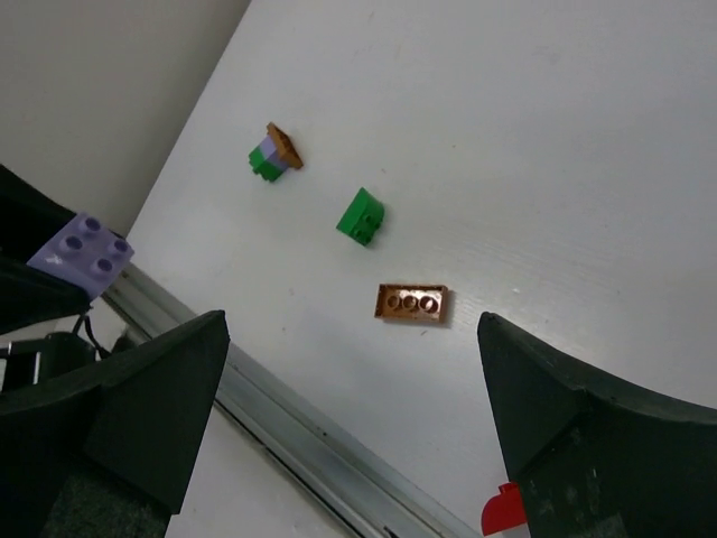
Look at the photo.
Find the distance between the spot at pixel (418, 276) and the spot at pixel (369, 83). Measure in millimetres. 252
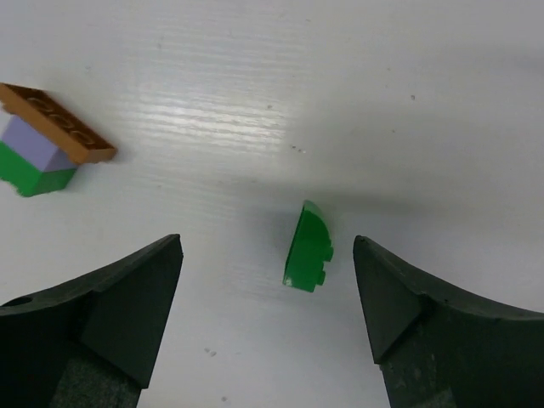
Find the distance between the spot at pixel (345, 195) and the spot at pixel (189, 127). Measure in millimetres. 111
